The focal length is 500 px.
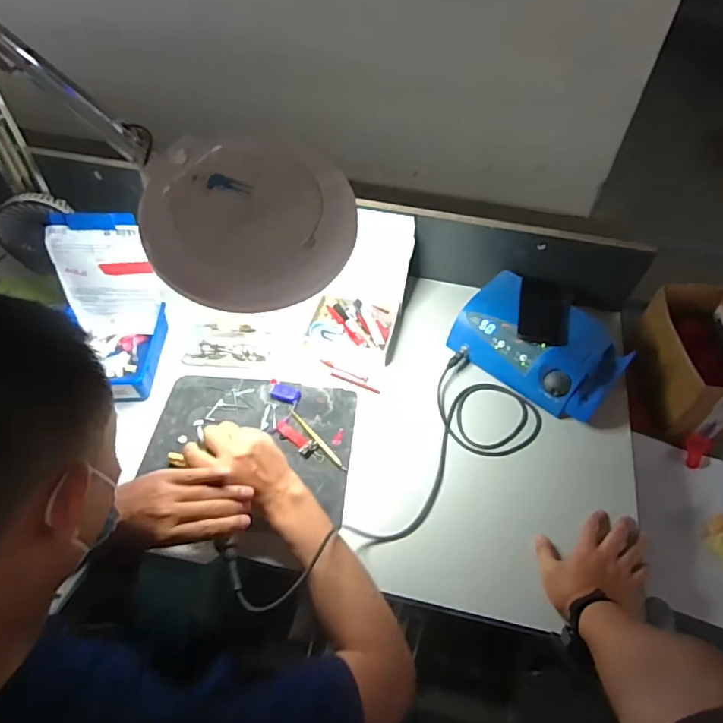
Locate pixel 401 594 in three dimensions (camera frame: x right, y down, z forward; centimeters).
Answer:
(5.1, 29.6, 63.6)

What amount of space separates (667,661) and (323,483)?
45.3cm

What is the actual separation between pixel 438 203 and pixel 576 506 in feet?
6.843

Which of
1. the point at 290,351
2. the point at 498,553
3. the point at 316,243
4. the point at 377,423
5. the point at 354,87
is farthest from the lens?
the point at 354,87

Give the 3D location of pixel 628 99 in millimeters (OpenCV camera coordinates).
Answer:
(1162, -1137, 2137)

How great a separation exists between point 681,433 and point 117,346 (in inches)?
38.10

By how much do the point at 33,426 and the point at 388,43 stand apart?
2199 mm

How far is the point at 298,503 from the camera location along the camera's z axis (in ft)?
2.086

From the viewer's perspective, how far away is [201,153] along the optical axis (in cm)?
55.9

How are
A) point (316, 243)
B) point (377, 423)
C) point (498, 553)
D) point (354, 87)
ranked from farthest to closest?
point (354, 87) → point (377, 423) → point (498, 553) → point (316, 243)

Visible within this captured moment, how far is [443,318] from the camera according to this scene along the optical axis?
2.996 ft

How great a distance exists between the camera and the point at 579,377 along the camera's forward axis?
0.776 m

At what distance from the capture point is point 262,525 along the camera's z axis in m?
0.677

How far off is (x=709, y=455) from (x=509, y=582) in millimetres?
476

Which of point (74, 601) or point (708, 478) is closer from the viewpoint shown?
point (74, 601)

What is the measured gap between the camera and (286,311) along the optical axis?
3.019 ft

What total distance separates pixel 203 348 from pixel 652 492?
0.801 meters

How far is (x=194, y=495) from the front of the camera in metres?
0.576

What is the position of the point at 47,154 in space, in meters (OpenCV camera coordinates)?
(-0.550, -0.363, 0.919)

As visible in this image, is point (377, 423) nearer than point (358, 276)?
Yes

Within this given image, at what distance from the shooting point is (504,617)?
61.8 cm

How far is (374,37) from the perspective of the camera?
2.051m

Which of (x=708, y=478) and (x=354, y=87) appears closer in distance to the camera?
(x=708, y=478)
